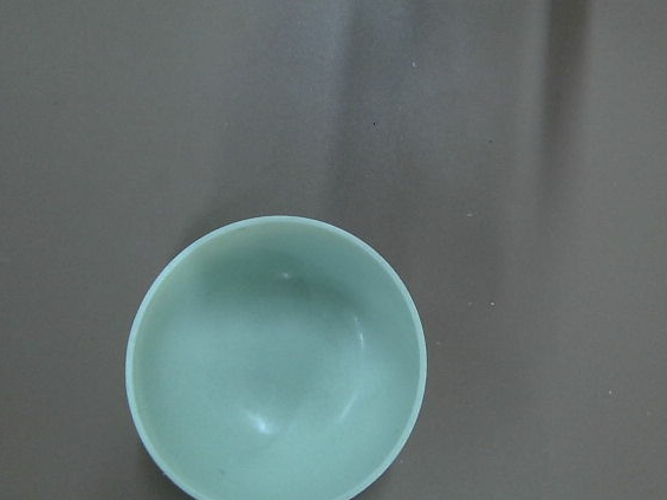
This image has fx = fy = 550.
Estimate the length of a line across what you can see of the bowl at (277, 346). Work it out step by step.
Real size ≈ 13.4 cm
Edges: (125, 368), (425, 368)
Apparent size = 425 - 125 = 300 px
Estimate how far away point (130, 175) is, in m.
0.31
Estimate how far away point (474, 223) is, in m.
0.32
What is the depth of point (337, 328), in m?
0.30
